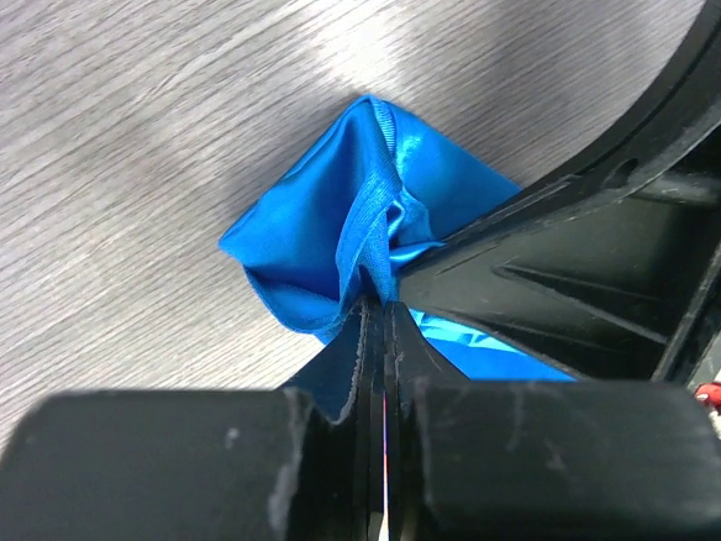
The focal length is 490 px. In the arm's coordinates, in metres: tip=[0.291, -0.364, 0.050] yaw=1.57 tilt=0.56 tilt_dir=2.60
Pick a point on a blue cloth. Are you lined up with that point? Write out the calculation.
Blue cloth: pixel (382, 188)
Where the gripper would land: (352, 261)
Offset right in the image ≈ 0.000 m
Offset up in the image ≈ 0.038 m
Image right, in the arm's axes = (cos(yaw), sin(yaw)) = (cos(1.57), sin(1.57)) = (0.001, 1.000)
Image up, in the arm's axes = (-sin(yaw), cos(yaw)) = (-1.000, 0.001)
Move = offset right × image right + offset up × image up = 0.000 × (0.001, 1.000) + 0.038 × (-1.000, 0.001) = (-0.038, 0.000) m
Goal = tip + move = (0.291, -0.364) + (-0.038, 0.000) = (0.253, -0.364) m
Length of the move = √((-0.038)² + 0.000²) = 0.038 m
Lined up (within 0.02 m)? 0.038 ≥ 0.02, so no
